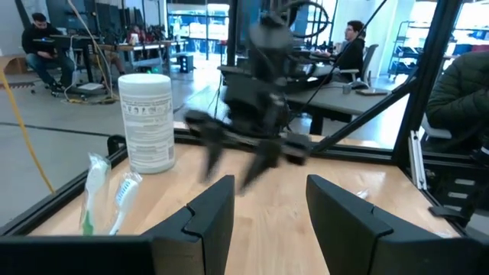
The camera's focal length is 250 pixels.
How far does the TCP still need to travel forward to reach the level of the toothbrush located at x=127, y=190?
0.107 m
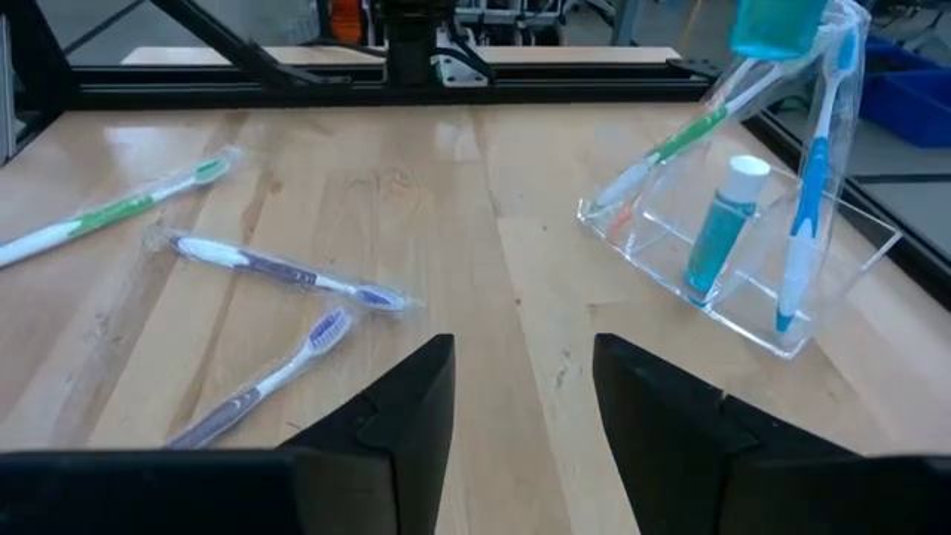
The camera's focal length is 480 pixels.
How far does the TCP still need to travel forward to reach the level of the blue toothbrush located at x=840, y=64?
0.192 m
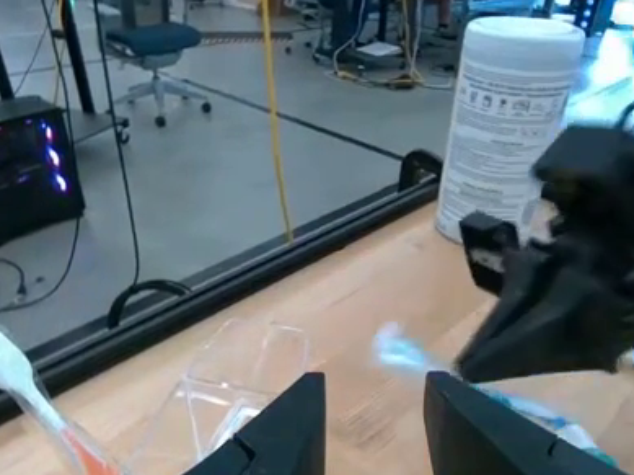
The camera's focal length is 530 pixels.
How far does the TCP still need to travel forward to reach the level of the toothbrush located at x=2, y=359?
0.082 m
